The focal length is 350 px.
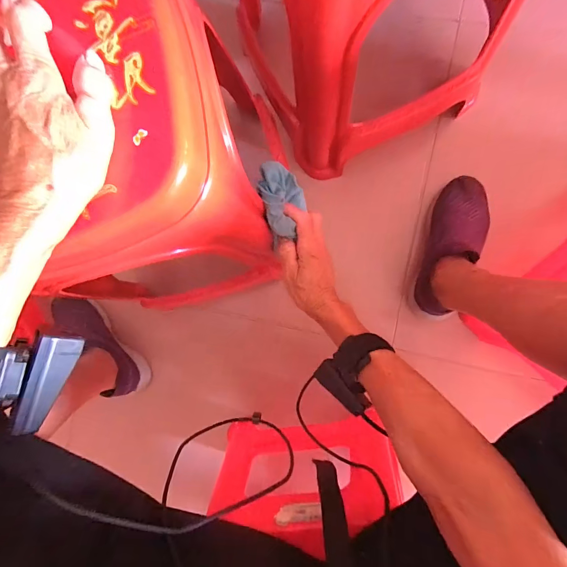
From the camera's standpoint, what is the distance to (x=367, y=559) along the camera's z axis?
12.23 inches

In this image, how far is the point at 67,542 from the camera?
31.8 cm

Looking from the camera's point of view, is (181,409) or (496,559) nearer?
(496,559)

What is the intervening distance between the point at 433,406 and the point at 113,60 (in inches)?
14.25

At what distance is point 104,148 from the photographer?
23.4cm

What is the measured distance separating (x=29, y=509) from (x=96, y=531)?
0.207 feet

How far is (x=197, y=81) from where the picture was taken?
267 mm

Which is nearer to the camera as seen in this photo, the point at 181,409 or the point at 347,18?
the point at 347,18

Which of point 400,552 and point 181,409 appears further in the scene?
point 181,409

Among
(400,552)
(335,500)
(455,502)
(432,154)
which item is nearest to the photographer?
(455,502)

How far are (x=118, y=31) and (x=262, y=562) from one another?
48.6 cm

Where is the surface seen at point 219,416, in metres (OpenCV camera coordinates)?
(-0.124, 0.256, 0.673)

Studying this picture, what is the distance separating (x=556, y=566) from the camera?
19.1 cm

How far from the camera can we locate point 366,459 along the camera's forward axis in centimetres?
49.5

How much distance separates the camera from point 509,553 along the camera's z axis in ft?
0.680

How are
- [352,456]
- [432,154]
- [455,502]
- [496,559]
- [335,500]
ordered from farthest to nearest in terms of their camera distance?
[432,154]
[352,456]
[335,500]
[455,502]
[496,559]

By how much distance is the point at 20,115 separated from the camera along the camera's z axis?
8.15 inches

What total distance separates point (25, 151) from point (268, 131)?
374 millimetres

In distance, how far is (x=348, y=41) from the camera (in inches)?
13.50

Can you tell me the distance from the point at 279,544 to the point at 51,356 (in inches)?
12.40

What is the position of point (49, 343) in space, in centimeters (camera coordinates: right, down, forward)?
(-16.1, 4.1, 24.0)

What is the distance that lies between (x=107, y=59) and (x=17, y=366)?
0.714ft

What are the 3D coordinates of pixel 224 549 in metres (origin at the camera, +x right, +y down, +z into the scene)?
(-0.062, 0.279, 0.367)
